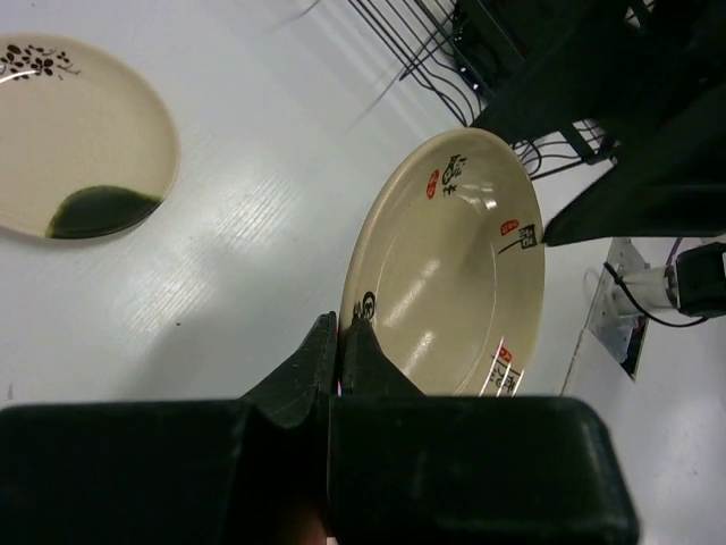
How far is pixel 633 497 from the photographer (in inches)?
23.53

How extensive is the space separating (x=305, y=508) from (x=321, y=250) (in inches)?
14.18

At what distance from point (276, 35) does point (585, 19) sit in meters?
0.332

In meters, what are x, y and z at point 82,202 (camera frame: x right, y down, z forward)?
(-0.204, -0.050, 0.315)

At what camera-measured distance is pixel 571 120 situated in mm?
232

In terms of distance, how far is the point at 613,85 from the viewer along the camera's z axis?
0.729 ft

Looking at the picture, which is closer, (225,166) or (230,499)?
(230,499)

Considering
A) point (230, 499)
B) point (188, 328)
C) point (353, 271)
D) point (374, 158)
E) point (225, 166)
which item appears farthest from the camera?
point (374, 158)

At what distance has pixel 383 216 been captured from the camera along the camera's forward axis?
0.504 feet

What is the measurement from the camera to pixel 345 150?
455mm

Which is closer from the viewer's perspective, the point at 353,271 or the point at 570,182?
the point at 353,271

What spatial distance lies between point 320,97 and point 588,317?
18.45 inches

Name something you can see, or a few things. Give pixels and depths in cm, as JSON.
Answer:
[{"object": "cream plate", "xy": [454, 273], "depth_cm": 21.2}]

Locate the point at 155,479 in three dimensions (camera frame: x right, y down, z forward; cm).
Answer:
(-1.4, 1.4, 3.0)

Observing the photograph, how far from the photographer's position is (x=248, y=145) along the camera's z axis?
399 millimetres

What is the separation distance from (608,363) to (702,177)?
21.23 inches

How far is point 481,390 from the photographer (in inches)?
8.87

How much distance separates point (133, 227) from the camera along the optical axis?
335 mm
